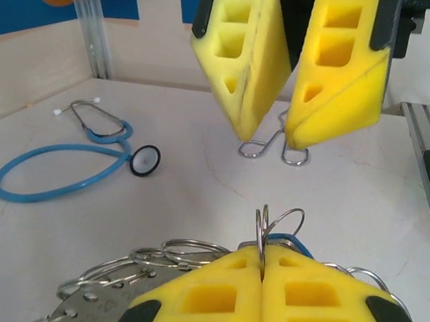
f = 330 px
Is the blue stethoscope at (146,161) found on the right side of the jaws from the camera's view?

Nope

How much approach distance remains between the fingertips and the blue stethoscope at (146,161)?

The blue stethoscope at (146,161): 32.8 cm.

